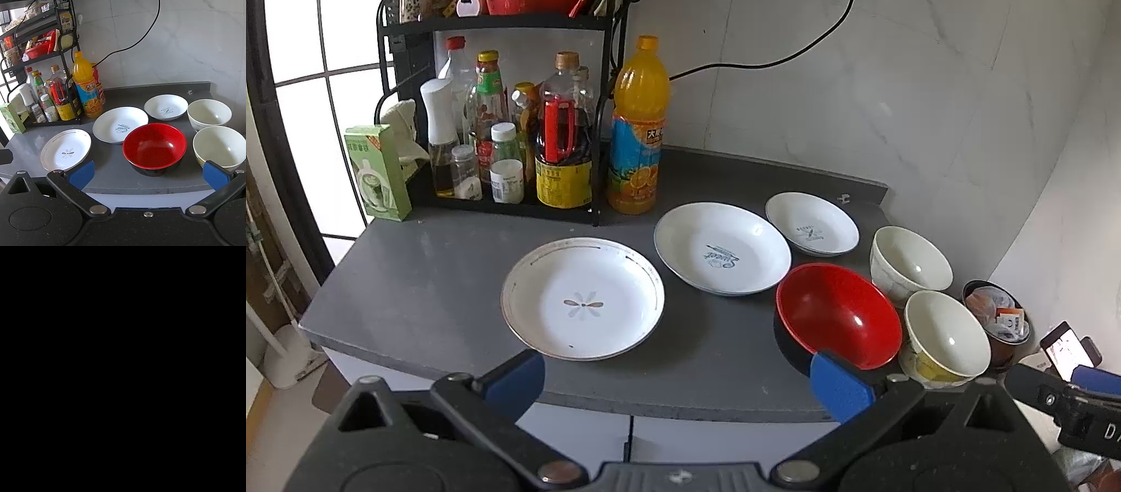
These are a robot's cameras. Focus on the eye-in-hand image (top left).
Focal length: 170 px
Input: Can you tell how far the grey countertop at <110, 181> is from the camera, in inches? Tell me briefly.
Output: 18.2in or so.
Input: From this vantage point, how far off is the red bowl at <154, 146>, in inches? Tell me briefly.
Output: Around 19.6in.
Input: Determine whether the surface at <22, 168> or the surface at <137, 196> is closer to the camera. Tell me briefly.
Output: the surface at <137, 196>
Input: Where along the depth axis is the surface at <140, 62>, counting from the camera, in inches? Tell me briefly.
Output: It's 28.7in away.
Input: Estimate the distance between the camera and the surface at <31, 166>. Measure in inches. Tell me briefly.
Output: Somewhere near 22.3in.
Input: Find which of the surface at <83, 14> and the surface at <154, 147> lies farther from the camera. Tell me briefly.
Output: The surface at <83, 14>.
